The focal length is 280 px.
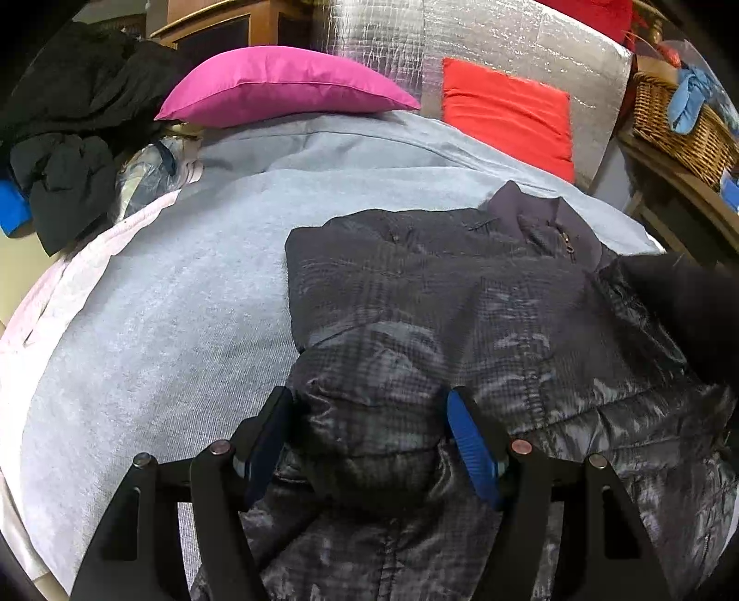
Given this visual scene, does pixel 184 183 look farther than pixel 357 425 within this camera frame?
Yes

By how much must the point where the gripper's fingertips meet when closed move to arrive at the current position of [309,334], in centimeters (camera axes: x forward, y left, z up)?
(0.8, 2.9, 2.6)

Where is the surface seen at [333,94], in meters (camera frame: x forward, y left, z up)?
(0.318, 0.052, 0.326)

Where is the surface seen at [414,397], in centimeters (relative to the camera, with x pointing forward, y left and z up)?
(11.2, -1.9, -3.3)

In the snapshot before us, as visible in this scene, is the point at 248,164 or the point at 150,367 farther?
the point at 248,164

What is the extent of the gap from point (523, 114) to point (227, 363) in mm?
822

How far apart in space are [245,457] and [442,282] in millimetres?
136

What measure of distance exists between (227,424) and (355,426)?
80 mm

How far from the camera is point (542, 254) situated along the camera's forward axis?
0.781 feet

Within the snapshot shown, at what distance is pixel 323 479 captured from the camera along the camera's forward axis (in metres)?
0.100

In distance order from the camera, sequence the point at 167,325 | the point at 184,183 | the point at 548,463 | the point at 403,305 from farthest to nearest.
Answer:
the point at 184,183
the point at 167,325
the point at 403,305
the point at 548,463

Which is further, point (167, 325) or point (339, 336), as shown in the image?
point (167, 325)

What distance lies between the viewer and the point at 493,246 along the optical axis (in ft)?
0.772

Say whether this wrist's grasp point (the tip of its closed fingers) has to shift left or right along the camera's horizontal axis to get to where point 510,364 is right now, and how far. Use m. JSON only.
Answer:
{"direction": "right", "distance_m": 0.072}

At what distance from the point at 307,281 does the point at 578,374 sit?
0.169 metres

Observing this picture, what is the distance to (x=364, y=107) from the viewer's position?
0.357 metres

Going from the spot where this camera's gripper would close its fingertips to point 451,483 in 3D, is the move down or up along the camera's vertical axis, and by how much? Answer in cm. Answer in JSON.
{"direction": "down", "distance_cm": 3.6}

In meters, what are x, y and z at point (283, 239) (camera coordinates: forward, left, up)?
(0.244, 0.078, 0.071)

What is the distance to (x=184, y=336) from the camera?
16.7 centimetres

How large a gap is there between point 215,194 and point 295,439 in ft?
1.174

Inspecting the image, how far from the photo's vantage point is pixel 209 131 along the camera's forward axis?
0.349m

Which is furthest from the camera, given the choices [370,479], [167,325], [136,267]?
[136,267]

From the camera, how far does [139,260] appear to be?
229 mm

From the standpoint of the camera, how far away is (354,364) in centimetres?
11.5

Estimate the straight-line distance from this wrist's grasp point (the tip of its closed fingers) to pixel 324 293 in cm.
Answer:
5.8

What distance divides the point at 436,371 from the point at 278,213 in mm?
238

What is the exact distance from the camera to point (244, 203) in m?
0.295
